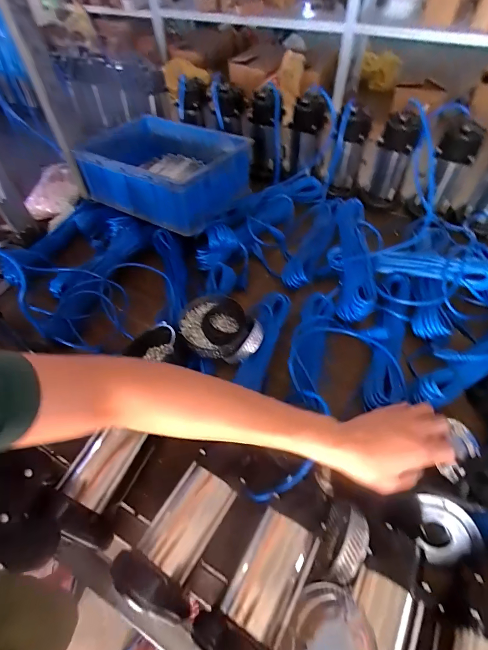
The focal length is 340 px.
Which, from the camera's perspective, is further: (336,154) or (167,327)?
(336,154)

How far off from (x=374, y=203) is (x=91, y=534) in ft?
3.447

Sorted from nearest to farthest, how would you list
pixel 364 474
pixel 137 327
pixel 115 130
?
1. pixel 364 474
2. pixel 137 327
3. pixel 115 130

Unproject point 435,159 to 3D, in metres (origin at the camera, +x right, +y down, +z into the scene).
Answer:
(0.490, -0.423, 0.895)

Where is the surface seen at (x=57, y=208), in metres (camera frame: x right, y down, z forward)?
(-0.563, -0.350, 1.022)

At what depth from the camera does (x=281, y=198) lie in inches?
39.98

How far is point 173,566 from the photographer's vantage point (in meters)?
0.449

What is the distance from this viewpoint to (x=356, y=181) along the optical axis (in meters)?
1.074

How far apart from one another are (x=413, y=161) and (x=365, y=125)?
6.27 inches

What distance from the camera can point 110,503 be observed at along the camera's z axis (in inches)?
21.23

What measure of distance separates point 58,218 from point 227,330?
2.321ft

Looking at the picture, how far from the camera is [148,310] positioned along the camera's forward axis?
2.622 ft

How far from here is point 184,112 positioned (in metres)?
1.116

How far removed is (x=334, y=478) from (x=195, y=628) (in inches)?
11.60

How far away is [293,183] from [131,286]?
1.983ft

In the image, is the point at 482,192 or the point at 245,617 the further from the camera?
the point at 482,192

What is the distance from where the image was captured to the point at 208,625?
1.348ft

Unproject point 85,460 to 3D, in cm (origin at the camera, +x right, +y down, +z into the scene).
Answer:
(-24.9, 21.3, 52.9)

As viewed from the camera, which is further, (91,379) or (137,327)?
(137,327)

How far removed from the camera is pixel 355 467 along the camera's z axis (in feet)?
1.266

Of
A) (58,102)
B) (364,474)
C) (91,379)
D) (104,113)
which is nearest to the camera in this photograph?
(91,379)

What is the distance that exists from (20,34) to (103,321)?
2.172 ft

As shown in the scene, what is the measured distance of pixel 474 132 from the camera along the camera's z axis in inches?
32.24
